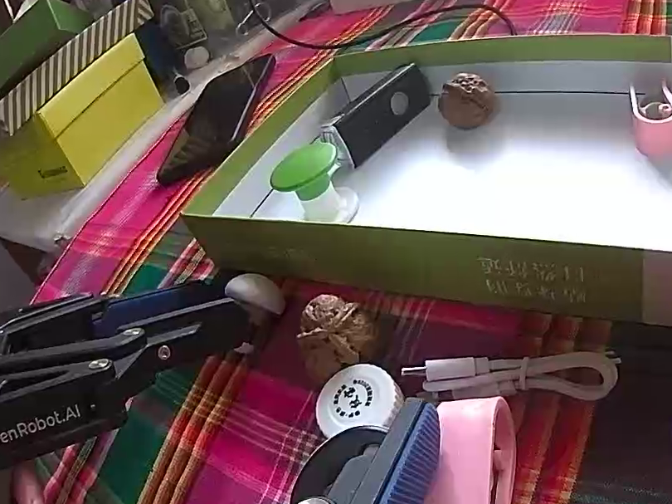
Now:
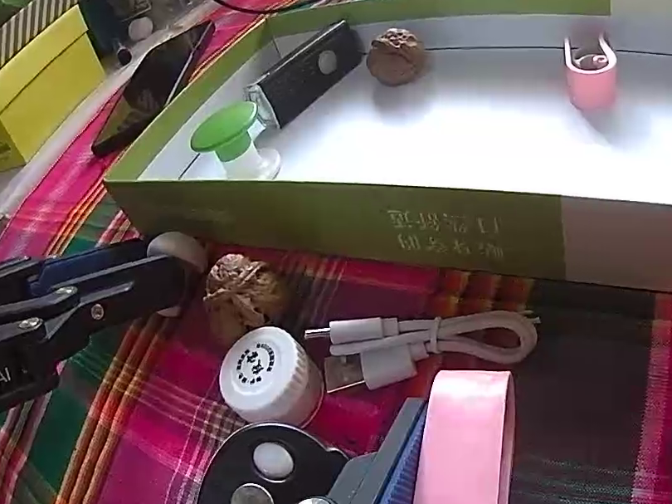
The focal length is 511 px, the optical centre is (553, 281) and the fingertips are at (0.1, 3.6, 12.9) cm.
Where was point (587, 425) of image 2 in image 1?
[663, 455]
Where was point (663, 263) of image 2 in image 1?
out of view
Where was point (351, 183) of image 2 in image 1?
[442, 232]
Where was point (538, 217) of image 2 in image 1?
[620, 267]
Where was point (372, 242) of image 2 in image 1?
[451, 283]
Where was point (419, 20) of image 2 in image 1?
[487, 64]
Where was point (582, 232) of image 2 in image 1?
[660, 281]
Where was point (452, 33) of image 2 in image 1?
[519, 78]
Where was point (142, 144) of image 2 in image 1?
[217, 179]
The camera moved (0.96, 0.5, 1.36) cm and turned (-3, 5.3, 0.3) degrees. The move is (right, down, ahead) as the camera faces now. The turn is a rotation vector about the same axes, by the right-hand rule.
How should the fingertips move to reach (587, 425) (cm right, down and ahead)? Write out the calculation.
In image 1: (663, 455)
Lens distortion: too large to triangulate
Depth by eye ≈ 12.6 cm
Right of the camera ≈ 0.9 cm
Down from the camera ≈ 3.7 cm
Offset = (right, down, depth) - fingertips = (0.9, 3.7, 12.6) - (0.1, 3.6, 12.9) = (0.8, 0.1, -0.3) cm
Between the fingers? yes
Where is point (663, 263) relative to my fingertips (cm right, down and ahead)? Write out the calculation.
In image 1: out of view, so can't triangulate
Depth by eye ≈ 13.8 cm
Right of the camera = (x - centre x) · depth / focal length = (663 - 553) · 13.8 / 511 = 3.0 cm
Down from the camera = (y - centre y) · depth / focal length = (263 - 281) · 13.8 / 511 = -0.5 cm
Offset = (right, down, depth) - fingertips = (3.0, -0.5, 13.8) - (0.1, 3.6, 12.9) = (2.9, -4.1, 0.9) cm
Between the fingers? no
